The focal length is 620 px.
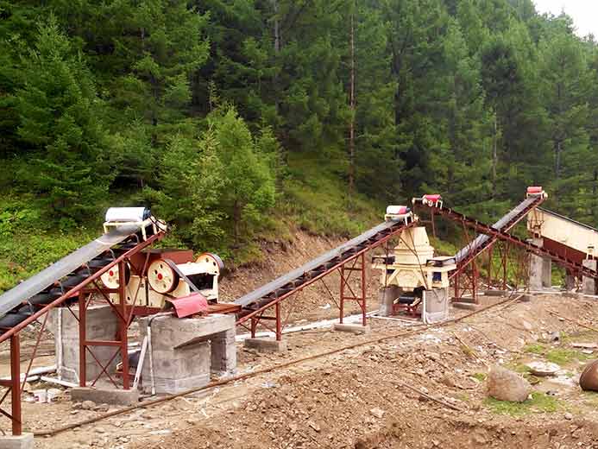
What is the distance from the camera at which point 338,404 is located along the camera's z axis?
52.5 feet

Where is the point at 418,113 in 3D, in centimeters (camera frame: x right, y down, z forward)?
(811, -755, 4218)

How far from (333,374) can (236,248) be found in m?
13.7

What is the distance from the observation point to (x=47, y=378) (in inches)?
681

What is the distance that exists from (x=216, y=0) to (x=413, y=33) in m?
14.0

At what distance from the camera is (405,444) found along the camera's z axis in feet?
51.4

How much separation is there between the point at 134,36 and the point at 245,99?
7493 mm

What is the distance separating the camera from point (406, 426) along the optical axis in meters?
16.1

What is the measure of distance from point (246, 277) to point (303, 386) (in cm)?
1365

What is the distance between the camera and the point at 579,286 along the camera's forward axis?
124ft

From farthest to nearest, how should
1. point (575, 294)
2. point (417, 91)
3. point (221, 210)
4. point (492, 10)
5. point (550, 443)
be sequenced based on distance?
point (492, 10)
point (417, 91)
point (575, 294)
point (221, 210)
point (550, 443)

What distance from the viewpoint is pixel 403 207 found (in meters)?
25.6

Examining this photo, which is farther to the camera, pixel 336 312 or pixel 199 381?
pixel 336 312

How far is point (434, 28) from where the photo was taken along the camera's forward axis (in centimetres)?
4412

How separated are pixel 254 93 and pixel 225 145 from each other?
8.83 meters

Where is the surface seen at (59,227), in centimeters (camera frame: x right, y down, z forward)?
(-1067, 13, 2745)

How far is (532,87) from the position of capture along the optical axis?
1807 inches

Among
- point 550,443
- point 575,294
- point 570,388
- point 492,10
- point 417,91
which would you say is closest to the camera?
point 550,443

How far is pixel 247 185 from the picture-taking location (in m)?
28.3

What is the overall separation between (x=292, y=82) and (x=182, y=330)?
2492 centimetres

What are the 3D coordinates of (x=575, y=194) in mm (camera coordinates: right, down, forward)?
(20555, -2209, 46037)

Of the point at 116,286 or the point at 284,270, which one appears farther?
the point at 284,270

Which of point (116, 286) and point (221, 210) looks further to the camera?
point (221, 210)
